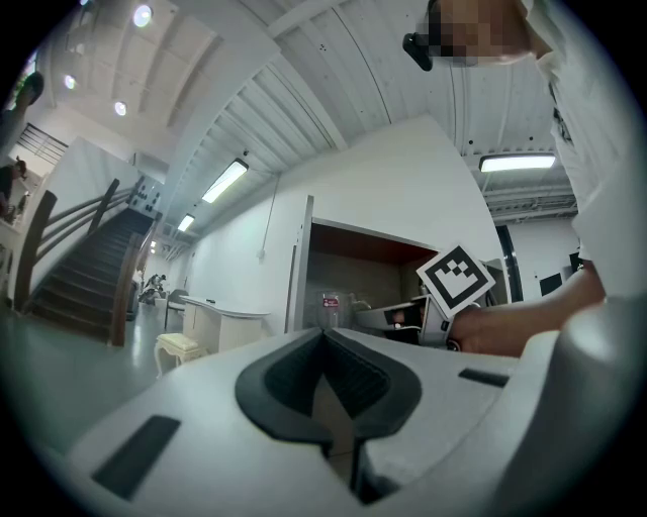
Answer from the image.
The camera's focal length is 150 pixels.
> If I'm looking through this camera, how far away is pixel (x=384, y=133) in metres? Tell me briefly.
Close to 1.25 meters.
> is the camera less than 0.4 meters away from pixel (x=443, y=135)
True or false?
False
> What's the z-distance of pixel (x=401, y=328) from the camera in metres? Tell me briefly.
Looks like 0.17 meters.
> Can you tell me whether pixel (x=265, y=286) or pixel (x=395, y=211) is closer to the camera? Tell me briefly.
Pixel (x=395, y=211), I think.
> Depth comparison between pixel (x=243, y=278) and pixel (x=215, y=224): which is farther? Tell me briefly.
Pixel (x=215, y=224), I'd say.
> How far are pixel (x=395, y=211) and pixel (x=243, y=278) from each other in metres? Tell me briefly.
Around 1.75 meters, point to point.
